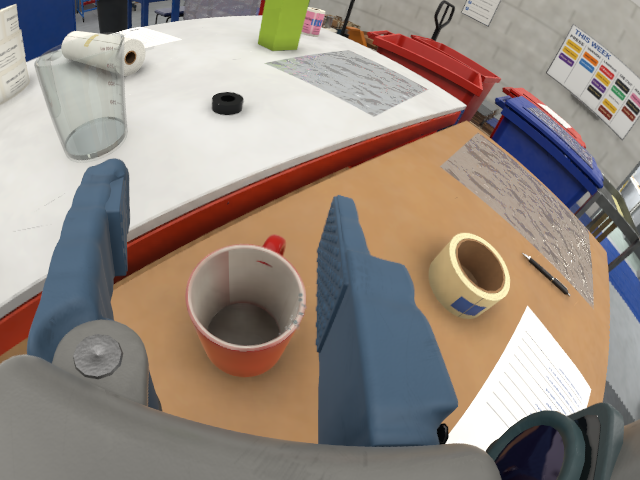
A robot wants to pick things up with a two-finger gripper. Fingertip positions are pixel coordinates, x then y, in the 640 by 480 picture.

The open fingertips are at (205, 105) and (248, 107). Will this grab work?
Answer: Yes

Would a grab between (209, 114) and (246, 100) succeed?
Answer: Yes

